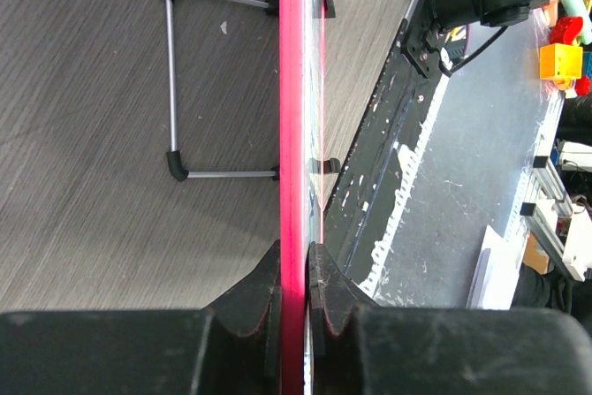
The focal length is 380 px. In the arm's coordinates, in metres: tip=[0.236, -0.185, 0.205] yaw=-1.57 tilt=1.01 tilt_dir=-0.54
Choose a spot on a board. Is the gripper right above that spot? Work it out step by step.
Board: pixel (292, 18)
Going straight down, the gripper lands at: (143, 214)
Offset right in the picture: about -0.035 m (measured parallel to the ground, though from here the point appears right of the landing spot)
Offset up in the picture: about 0.064 m
Picture right, in the arm's axes = (cos(yaw), sin(yaw)) = (cos(-1.57), sin(-1.57)) = (0.001, -1.000)
Picture up, in the arm's axes = (-sin(yaw), cos(yaw)) = (1.000, 0.001)
Move = offset right * picture right + offset up * picture up = -0.035 * (0.001, -1.000) + 0.064 * (1.000, 0.001) = (0.064, 0.035) m
Goal = tip + move = (0.236, -0.185) + (0.064, 0.035) = (0.300, -0.150) m
Distance to move = sqrt(0.064^2 + 0.035^2) = 0.073 m
Lined up (within 0.02 m)? 0.073 >= 0.02, so no
